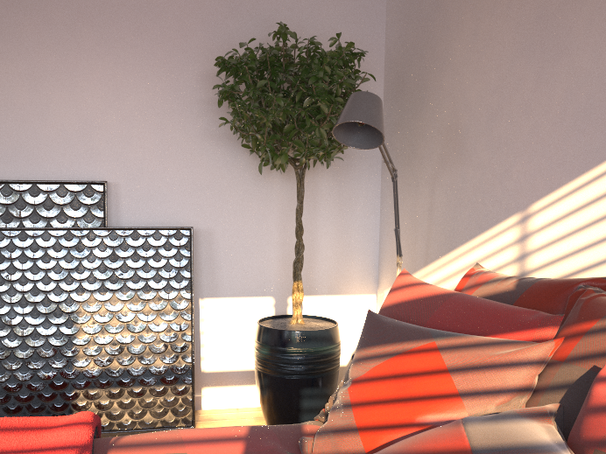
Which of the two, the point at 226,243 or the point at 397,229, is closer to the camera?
the point at 397,229

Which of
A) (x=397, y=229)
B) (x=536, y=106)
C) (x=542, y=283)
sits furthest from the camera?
(x=397, y=229)

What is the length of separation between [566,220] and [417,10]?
1633 mm

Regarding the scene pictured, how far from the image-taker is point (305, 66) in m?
3.69

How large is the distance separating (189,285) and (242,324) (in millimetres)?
447

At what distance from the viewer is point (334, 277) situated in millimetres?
4327

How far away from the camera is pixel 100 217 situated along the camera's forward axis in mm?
3883

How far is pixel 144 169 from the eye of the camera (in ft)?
13.2

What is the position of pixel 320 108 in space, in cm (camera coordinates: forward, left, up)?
(367, -8, 56)

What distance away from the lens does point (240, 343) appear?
4.22 metres

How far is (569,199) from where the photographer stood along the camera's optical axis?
2637 millimetres

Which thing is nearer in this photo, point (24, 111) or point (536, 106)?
point (536, 106)

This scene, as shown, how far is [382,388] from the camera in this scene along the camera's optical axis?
6.80 feet

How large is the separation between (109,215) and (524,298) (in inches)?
92.0

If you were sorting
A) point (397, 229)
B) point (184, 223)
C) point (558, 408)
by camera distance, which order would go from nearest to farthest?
1. point (558, 408)
2. point (397, 229)
3. point (184, 223)

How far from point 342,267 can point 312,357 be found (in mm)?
756

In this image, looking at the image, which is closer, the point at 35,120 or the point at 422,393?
the point at 422,393

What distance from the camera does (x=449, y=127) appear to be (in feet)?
11.5

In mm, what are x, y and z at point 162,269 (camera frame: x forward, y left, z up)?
(3889, 711, -217)

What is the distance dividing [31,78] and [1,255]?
35.3 inches

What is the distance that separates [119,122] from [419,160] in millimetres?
1529

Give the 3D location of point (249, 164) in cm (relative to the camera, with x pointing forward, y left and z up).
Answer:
(415, 29, 33)

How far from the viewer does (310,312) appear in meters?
4.31
